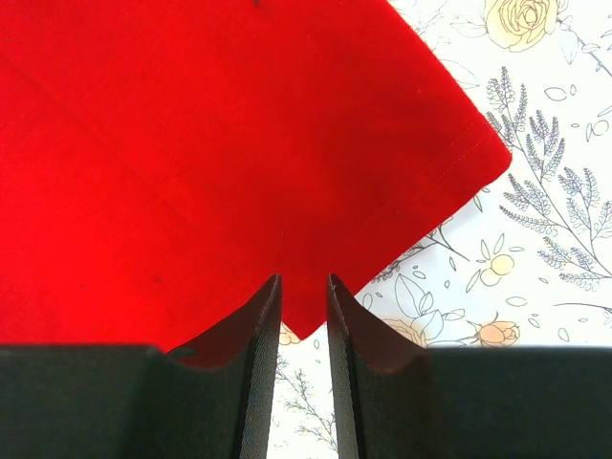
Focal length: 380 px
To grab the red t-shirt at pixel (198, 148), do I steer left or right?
Left.
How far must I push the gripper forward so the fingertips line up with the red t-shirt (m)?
0.052 meters.
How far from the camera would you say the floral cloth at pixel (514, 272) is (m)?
0.174 meters.
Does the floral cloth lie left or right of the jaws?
Right.
